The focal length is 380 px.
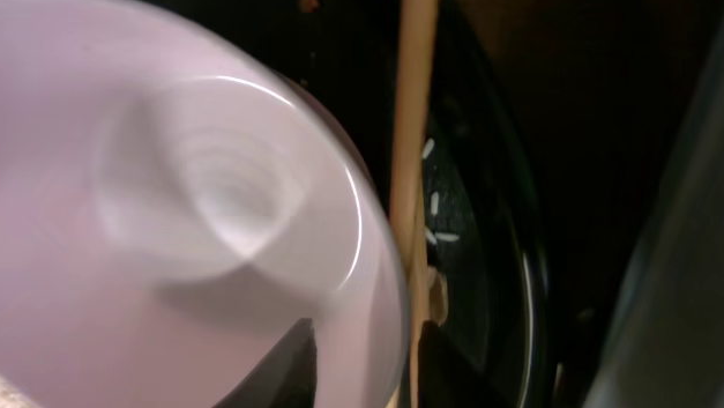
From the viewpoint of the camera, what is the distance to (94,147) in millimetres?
114

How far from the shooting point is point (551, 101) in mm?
101

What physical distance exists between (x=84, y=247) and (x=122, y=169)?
29mm

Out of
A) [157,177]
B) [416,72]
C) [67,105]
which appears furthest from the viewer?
[157,177]

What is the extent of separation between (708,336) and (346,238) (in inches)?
4.37

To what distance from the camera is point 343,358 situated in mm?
113

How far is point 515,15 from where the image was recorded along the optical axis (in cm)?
9.5

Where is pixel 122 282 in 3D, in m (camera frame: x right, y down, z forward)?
(-0.082, 0.027, 0.127)

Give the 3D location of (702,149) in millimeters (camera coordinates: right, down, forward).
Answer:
(90, -14, 98)

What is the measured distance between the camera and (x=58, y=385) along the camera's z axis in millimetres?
106

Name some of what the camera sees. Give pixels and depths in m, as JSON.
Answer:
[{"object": "wooden chopsticks", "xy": [412, 132], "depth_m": 0.083}, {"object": "pale pink bowl", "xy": [168, 202], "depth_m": 0.125}]

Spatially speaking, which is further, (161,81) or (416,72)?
(161,81)

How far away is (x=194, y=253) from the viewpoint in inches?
5.19

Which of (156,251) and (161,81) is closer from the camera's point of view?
(161,81)

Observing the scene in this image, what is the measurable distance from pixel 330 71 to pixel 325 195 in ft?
0.120

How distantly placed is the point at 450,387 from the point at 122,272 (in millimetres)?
117

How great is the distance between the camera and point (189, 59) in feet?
0.329

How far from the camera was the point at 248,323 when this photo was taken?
13.3 centimetres
